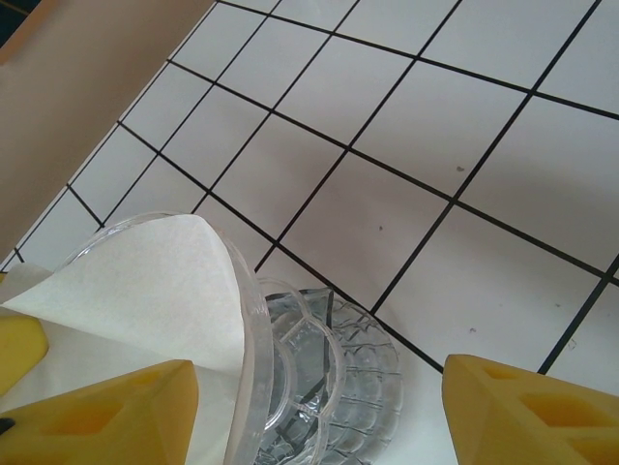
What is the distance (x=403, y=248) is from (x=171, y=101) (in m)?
0.33

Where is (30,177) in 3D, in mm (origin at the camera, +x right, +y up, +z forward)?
(-357, 75, 484)

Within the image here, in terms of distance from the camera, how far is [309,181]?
327 millimetres

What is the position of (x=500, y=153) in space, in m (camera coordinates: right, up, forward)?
(0.136, 0.059, 0.269)

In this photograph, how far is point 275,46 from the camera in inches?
16.07

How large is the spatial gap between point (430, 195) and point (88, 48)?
0.46 meters

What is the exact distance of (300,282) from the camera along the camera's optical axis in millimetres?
296

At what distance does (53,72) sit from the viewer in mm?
459

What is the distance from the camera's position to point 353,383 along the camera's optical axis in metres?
0.24

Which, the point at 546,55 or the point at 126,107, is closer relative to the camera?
the point at 546,55

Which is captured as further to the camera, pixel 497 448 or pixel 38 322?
pixel 38 322

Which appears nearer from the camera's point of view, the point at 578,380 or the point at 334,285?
the point at 578,380

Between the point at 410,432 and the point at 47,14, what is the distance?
0.56 metres

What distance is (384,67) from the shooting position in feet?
1.11

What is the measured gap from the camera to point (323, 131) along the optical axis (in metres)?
0.34

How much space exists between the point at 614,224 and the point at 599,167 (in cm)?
4.0

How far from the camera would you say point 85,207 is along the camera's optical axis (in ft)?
1.44
